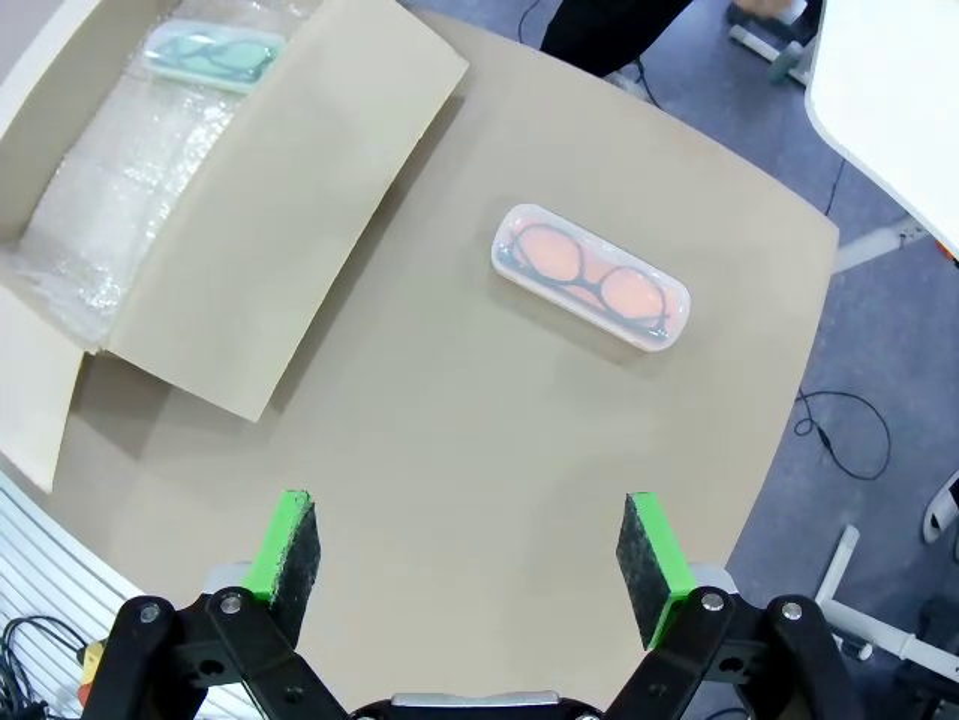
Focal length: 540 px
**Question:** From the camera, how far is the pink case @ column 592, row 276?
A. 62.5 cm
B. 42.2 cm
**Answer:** B. 42.2 cm

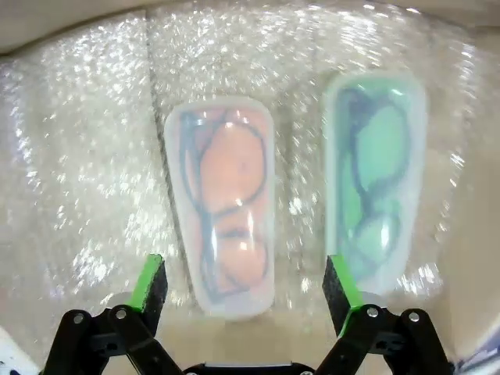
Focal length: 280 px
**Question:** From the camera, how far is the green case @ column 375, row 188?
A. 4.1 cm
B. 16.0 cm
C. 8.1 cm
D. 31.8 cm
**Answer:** B. 16.0 cm

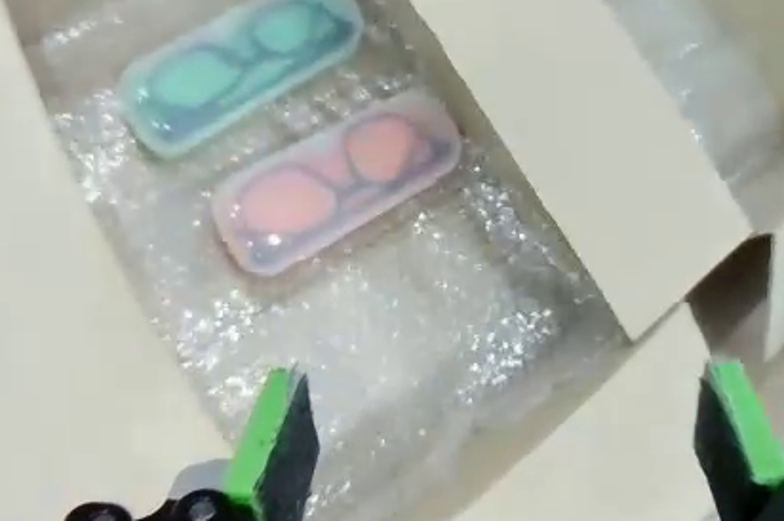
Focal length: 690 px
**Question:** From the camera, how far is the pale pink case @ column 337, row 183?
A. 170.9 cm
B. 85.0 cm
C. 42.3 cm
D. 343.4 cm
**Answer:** C. 42.3 cm

